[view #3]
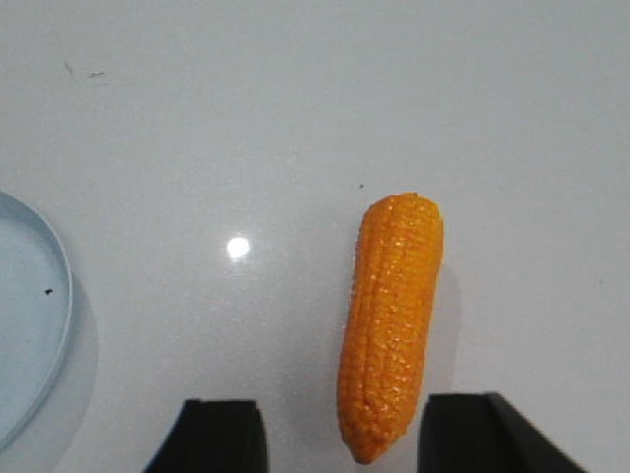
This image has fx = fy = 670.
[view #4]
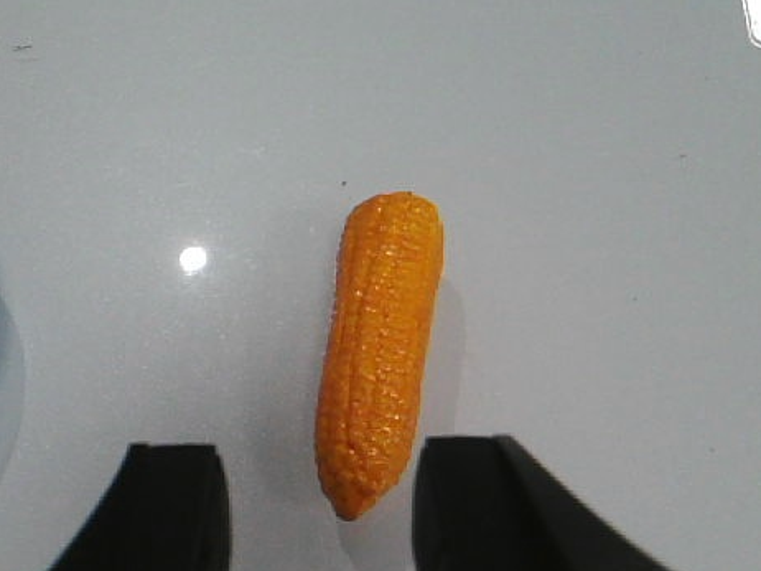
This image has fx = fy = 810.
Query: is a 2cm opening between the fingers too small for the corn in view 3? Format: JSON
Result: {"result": true}
